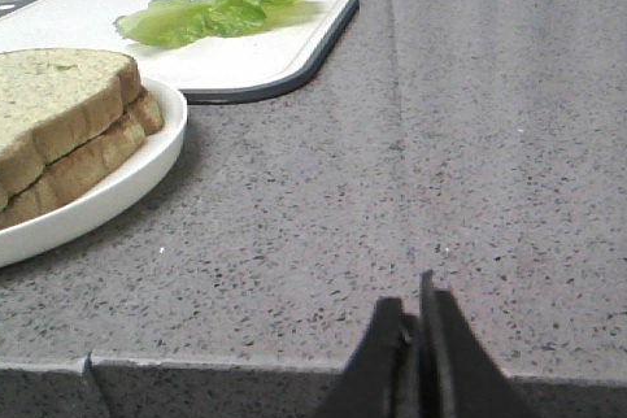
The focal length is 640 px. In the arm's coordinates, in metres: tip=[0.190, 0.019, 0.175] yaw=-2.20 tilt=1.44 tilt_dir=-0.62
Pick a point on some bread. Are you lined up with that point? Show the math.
Bread: pixel (75, 113)
Where the gripper would land if lowered vertically: below the image
Gap right in the image ≈ -0.155 m
Gap up in the image ≈ 0.183 m
Image right, in the arm's axes = (cos(yaw), sin(yaw)) = (cos(-2.20), sin(-2.20)) = (-0.589, -0.808)
Image up, in the arm's axes = (-sin(yaw), cos(yaw)) = (0.808, -0.589)
Move = gap right × image right + gap up × image up = -0.155 × (-0.589, -0.808) + 0.183 × (0.808, -0.589) = (0.239, 0.017) m
Goal = tip + move = (0.190, 0.019) + (0.239, 0.017) = (0.429, 0.036) m
Distance to move = √(0.239² + 0.017²) = 0.240 m
Lined up (within 0.02 m)? 0.240 ≥ 0.02, so no
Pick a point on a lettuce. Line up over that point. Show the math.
Lettuce: pixel (170, 22)
Where the gripper would land if lowered vertically: below the image
Gap right in the image ≈ -0.176 m
Gap up in the image ≈ 0.371 m
Image right, in the arm's axes = (cos(yaw), sin(yaw)) = (cos(-2.20), sin(-2.20)) = (-0.589, -0.808)
Image up, in the arm's axes = (-sin(yaw), cos(yaw)) = (0.808, -0.589)
Move = gap right × image right + gap up × image up = -0.176 × (-0.589, -0.808) + 0.371 × (0.808, -0.589) = (0.403, -0.076) m
Goal = tip + move = (0.190, 0.019) + (0.403, -0.076) = (0.593, -0.057) m
Distance to move = √(0.403² + (-0.076)²) = 0.410 m
Lined up before the move (within 0.02 m)? 0.410 ≥ 0.02, so no
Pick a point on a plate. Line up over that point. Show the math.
Plate: pixel (26, 239)
Where the gripper would land if lowered vertically: below the image
Gap right in the image ≈ -0.155 m
Gap up in the image ≈ 0.120 m
Image right, in the arm's axes = (cos(yaw), sin(yaw)) = (cos(-2.20), sin(-2.20)) = (-0.589, -0.808)
Image up, in the arm's axes = (-sin(yaw), cos(yaw)) = (0.808, -0.589)
Move = gap right × image right + gap up × image up = -0.155 × (-0.589, -0.808) + 0.120 × (0.808, -0.589) = (0.188, 0.055) m
Goal = tip + move = (0.190, 0.019) + (0.188, 0.055) = (0.378, 0.074) m
Distance to move = √(0.188² + 0.055²) = 0.196 m
Lined up before the move (within 0.02 m)? 0.196 ≥ 0.02, so no
